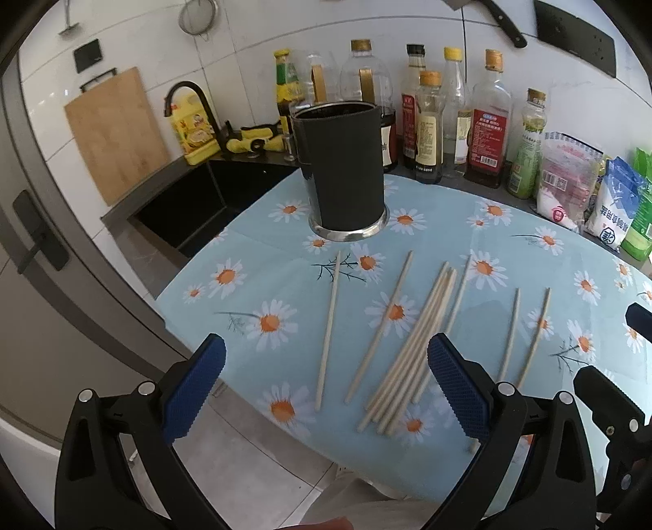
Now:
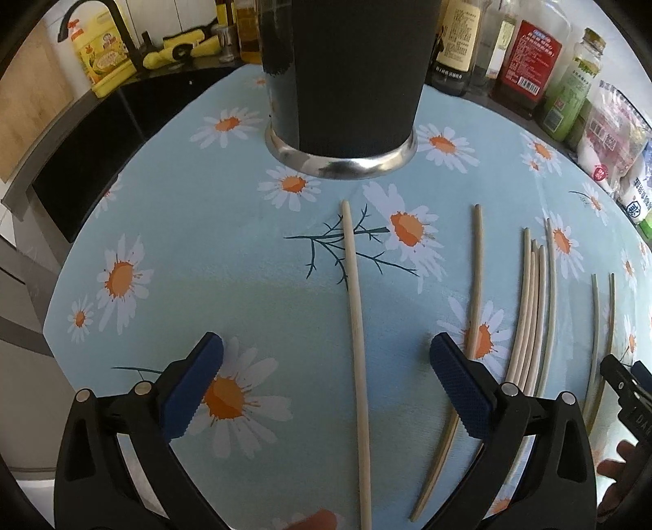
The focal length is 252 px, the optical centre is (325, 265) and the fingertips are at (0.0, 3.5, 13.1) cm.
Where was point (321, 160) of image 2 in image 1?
[334, 232]
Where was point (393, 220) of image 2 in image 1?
[361, 259]
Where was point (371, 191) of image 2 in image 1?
[354, 247]
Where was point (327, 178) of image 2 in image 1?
[334, 241]
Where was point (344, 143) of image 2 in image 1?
[342, 224]
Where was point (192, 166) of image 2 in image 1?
[270, 231]
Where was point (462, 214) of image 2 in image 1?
[401, 255]
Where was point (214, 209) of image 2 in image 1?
[280, 251]
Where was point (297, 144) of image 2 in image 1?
[321, 224]
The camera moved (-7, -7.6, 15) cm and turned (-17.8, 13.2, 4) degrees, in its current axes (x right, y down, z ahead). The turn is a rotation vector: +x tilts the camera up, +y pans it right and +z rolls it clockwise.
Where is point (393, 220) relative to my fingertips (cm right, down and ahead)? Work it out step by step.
Same point in image 1: (361, 259)
Lens distortion: small
With the camera's turn undone = (361, 259) rotated by (17.8, -13.2, -4) degrees = (299, 177)
Shift in x = 299 - 393 = -94 px
Pixels from centre = 299 - 325 = -26 px
Depth = (focal length · move right - pixels from centre · move ahead) / shift = (252 · (-7) - (-26) · 15) / (-94) = (-1764 - (-390)) / (-94) = -1374 / (-94) = 14.6 cm
Right of the camera ≈ 4.1 cm
Down from the camera ≈ -2.7 cm
Offset = (right, down, depth) - fingertips = (4.1, -2.7, 14.6) - (0.0, 3.5, 13.1) = (4.1, -6.2, 1.5) cm
Between the fingers? no
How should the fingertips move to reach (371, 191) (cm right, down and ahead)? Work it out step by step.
Same point in image 1: (354, 247)
Lens distortion: small
With the camera's turn undone = (354, 247) rotated by (17.8, -13.2, -4) degrees = (291, 163)
Shift in x = 291 - 371 = -80 px
Pixels from centre = 291 - 325 = -34 px
Depth = (focal length · move right - pixels from centre · move ahead) / shift = (252 · (-7) - (-34) · 15) / (-80) = (-1764 - (-510)) / (-80) = -1254 / (-80) = 15.7 cm
Right of the camera ≈ 2.9 cm
Down from the camera ≈ -4.8 cm
Offset = (right, down, depth) - fingertips = (2.9, -4.8, 15.7) - (0.0, 3.5, 13.1) = (2.9, -8.3, 2.6) cm
Between the fingers? no
